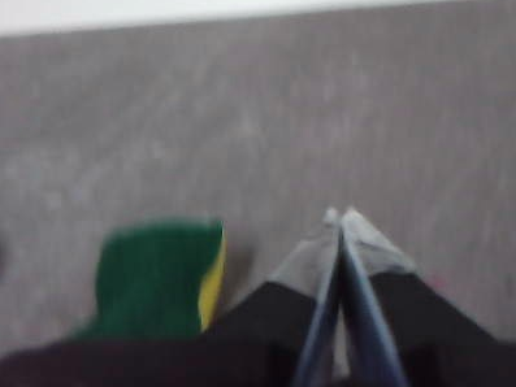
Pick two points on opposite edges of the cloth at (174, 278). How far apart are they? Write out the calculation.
Physical size ~ 6.6 cm
Edge pixels: (95, 278), (224, 278)
Size in pixels = 224 - 95 = 129 px
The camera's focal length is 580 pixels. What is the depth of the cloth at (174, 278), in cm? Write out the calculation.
Depth = focal length * physical size / size in pixels = 580 * 6.6 / 129 = 29.7 cm
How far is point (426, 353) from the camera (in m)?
0.066
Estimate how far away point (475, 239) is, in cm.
33.6
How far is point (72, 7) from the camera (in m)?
0.841
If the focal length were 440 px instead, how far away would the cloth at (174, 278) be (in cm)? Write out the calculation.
Depth = focal length * physical size / size in pixels = 440 * 6.6 / 129 = 22.5 cm
